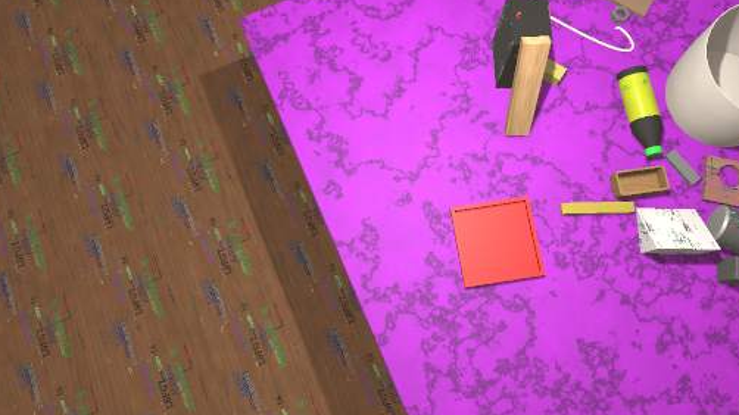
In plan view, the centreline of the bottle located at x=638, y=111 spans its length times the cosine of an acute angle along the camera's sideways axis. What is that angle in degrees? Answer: About 82°
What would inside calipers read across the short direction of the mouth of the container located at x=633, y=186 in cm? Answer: About 4.1 centimetres
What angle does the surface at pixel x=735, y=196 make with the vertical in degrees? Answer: About 89°
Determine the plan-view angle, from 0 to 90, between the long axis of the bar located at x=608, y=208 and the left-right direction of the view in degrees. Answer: About 1°
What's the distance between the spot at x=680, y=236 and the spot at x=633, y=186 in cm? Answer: About 12.8 centimetres
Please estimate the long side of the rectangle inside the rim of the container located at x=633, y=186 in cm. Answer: About 8.8 centimetres
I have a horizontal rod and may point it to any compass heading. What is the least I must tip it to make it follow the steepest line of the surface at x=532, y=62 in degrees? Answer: About 66°
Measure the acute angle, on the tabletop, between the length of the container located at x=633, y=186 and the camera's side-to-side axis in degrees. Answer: About 7°
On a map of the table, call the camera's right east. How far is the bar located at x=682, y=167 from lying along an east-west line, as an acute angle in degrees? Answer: About 54°
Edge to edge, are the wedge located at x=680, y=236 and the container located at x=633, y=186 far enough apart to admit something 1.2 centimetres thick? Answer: Yes
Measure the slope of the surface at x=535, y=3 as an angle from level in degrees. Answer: About 0°
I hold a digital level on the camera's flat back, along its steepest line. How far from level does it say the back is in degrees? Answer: About 11°
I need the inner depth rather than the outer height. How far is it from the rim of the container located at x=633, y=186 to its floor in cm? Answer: About 3.0 centimetres
